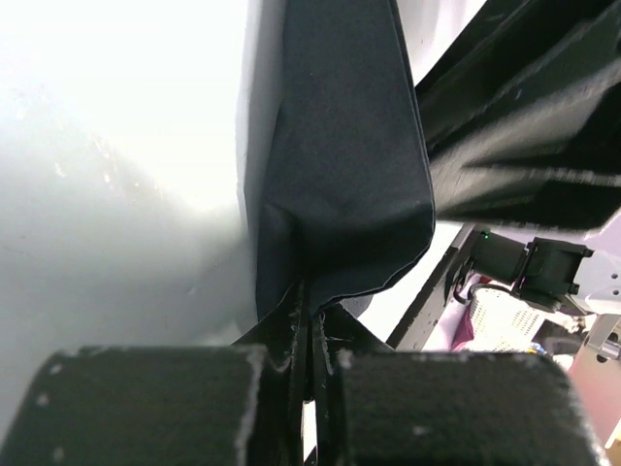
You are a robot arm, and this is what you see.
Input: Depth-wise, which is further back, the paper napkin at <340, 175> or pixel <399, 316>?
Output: Pixel <399, 316> is further away.
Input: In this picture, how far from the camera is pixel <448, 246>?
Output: Around 16.8 inches.
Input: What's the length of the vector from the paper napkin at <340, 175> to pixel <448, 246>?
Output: It comes to 13.7 inches.
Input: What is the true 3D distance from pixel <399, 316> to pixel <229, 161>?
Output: Around 10.7 inches.
